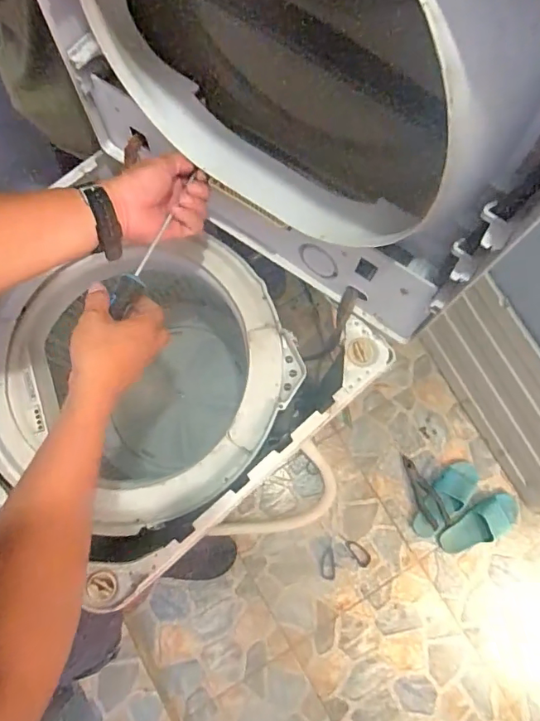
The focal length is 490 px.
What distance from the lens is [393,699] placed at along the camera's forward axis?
1.234m

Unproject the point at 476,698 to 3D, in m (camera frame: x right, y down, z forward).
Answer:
(0.524, 0.856, 1.232)

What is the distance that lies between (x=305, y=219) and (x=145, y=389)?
0.666m

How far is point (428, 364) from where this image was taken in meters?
1.429

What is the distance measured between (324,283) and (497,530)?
99.6 cm

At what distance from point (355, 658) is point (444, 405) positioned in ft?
2.316

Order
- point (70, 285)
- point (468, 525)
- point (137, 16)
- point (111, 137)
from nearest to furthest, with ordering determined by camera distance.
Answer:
point (137, 16) < point (111, 137) < point (70, 285) < point (468, 525)

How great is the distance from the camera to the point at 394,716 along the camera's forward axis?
1.231 metres

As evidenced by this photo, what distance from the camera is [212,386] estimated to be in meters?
1.065

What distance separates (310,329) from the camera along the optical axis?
58.15 inches

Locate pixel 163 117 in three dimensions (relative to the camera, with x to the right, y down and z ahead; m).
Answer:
(-0.118, -0.271, 0.541)

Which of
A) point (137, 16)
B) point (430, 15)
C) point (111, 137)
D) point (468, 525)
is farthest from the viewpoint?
point (468, 525)

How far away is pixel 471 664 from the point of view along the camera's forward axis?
1267 mm

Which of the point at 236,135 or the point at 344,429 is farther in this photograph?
the point at 344,429

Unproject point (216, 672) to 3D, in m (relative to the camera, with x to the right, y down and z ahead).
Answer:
(-0.137, 0.800, 1.247)

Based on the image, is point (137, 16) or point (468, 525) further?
point (468, 525)

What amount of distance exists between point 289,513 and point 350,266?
0.939 m

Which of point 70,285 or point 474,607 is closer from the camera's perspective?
point 70,285

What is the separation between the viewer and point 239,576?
1.298 metres

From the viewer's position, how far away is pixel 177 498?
0.643 m

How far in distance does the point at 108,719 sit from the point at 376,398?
3.479 feet

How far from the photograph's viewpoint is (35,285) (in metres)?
0.717

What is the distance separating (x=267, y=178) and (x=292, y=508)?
998mm
